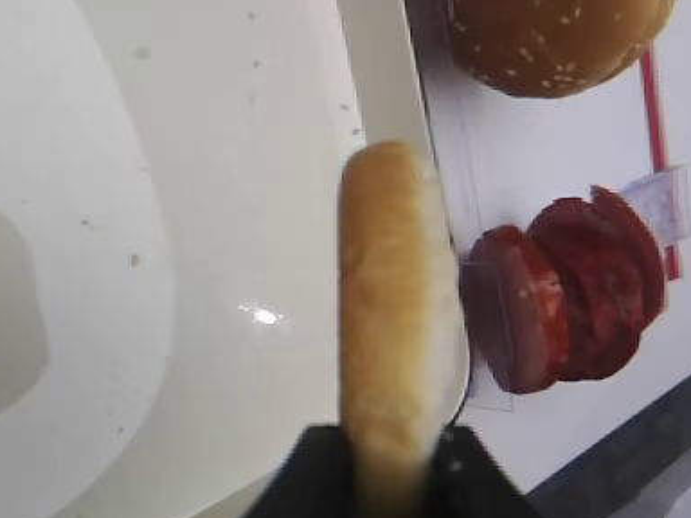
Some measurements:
- I'd like the distance from the camera to point x=294, y=108. Roughly is fine.
- 12 inches
- please estimate depth for point x=594, y=40
Roughly is fine.
- 11 inches
- What is the distance between the camera and point x=351, y=101? Roughly is fine.
- 12 inches
- Seen from the camera, which is farther off, point x=166, y=482 or point x=681, y=452?
- Point x=681, y=452
- Please tell me the depth of point x=684, y=493 as seen from the camera. Roughly is fine.
- 17 inches
